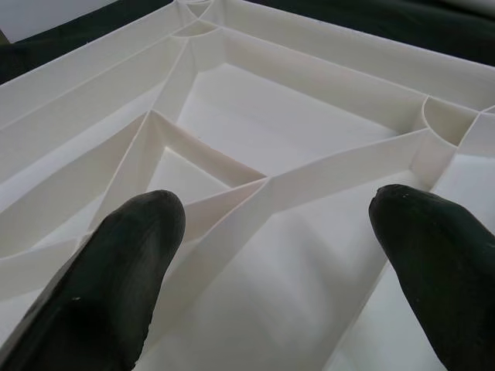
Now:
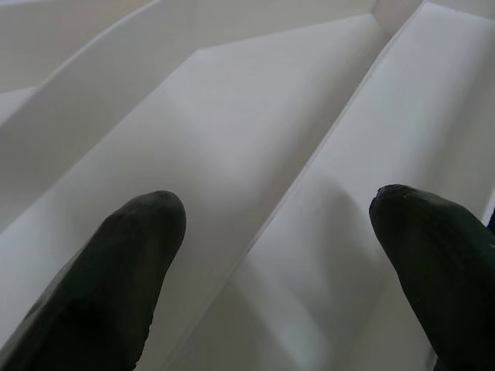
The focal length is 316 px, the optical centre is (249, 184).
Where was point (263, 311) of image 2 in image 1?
out of view
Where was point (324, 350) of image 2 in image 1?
out of view
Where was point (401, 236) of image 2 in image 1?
on the gripper
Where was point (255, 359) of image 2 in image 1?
out of view
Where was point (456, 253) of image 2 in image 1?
on the gripper
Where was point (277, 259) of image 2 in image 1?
out of view
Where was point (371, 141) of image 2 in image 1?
hidden
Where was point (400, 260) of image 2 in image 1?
on the gripper
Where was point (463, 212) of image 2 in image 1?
on the gripper
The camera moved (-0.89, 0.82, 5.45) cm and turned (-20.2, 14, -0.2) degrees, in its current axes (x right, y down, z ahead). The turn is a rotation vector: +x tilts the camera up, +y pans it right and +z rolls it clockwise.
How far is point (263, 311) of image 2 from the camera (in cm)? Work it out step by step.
Same point in image 1: out of view, so can't triangulate
Estimated depth ≈ 9.8 cm
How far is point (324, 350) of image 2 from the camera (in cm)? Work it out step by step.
Same point in image 1: out of view, so can't triangulate
Estimated depth ≈ 9.7 cm
